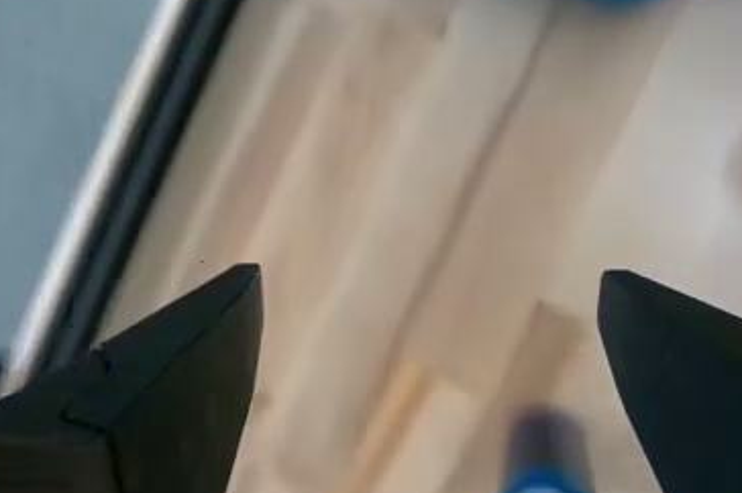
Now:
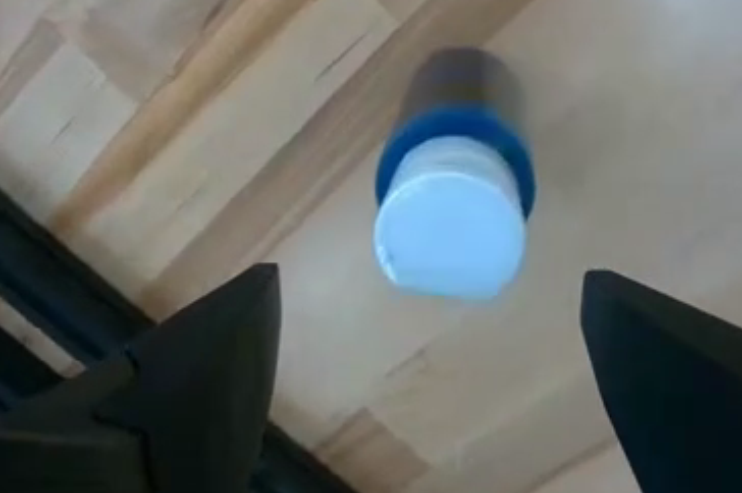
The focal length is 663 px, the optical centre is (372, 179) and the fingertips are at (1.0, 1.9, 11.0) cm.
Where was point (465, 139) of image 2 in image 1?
[545, 488]
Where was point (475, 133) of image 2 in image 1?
[551, 481]
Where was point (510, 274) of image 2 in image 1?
out of view
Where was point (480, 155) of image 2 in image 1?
out of view
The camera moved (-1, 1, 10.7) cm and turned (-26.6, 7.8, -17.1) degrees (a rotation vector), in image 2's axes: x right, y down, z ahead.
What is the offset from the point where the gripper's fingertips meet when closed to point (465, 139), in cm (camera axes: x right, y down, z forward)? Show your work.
In image 1: (545, 488)
Lens distortion: small
Corrected for the turn = (545, 488) rotated by (26.6, -7.8, 17.1) degrees = (395, 181)
Disparity in x = 395 - 465 = -70 px
Pixels from centre = 395 - 372 = 23 px
Depth = (focal length × move right - pixels from centre × move ahead) / disparity = (663 × (-1) - 23 × 10.7) / (-70) = (-663 - 246.1) / (-70) = -909.1 / (-70) = 13.0 cm
Right of the camera = (x - centre x) × depth / focal length = (465 - 372) × 13.0 / 663 = 1.8 cm
Down from the camera = (y - centre y) × depth / focal length = (139 - 179) × 13.0 / 663 = -0.8 cm
Offset = (right, down, depth) - fingertips = (1.8, -0.8, 13.0) - (1.0, 1.9, 11.0) = (0.8, -2.7, 2.0) cm
Between the fingers? no
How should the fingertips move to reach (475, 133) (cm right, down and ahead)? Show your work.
In image 1: (551, 481)
Lens distortion: small
Corrected for the turn = (551, 481) rotated by (26.6, -7.8, 17.1) degrees = (402, 177)
Disparity in x = 402 - 475 = -73 px
Pixels from centre = 402 - 372 = 30 px
Depth = (focal length × move right - pixels from centre × move ahead) / disparity = (663 × (-1) - 30 × 10.7) / (-73) = (-663 - 321) / (-73) = -984 / (-73) = 13.5 cm
Right of the camera = (x - centre x) × depth / focal length = (475 - 372) × 13.5 / 663 = 2.1 cm
Down from the camera = (y - centre y) × depth / focal length = (133 - 179) × 13.5 / 663 = -0.9 cm
Offset = (right, down, depth) - fingertips = (2.1, -0.9, 13.5) - (1.0, 1.9, 11.0) = (1.1, -2.8, 2.5) cm
Between the fingers? no
